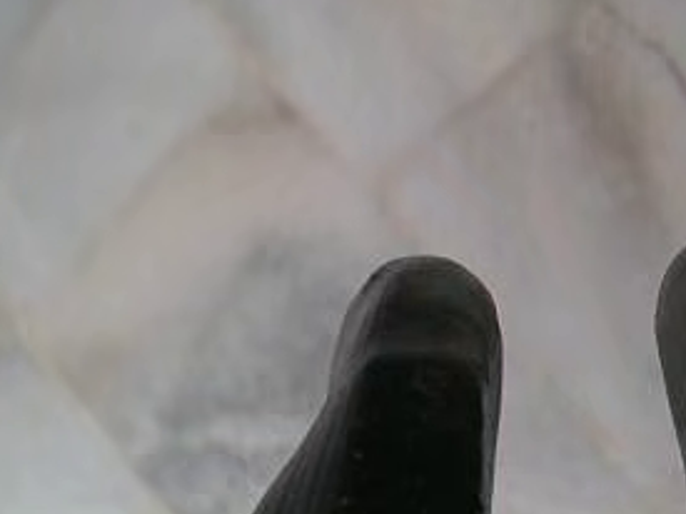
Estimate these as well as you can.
### Range to the point at 445,158?
681 millimetres.

### how far is the point at 470,225 from the point at 684,121 in real life
157 millimetres.

### What's the z-distance of the point at 38,83 from the camera?
778 millimetres.

### How far into the scene is the point at 470,225, counting from the camera?
673 millimetres.

### If I drew a straight line from the point at 275,111 to the point at 445,158, how long would it be?
124 millimetres.

### what is distance of the point at 275,111 to the camera
716 millimetres.

### Any idea how far the point at 38,83 is from the point at 352,68?
237 millimetres.

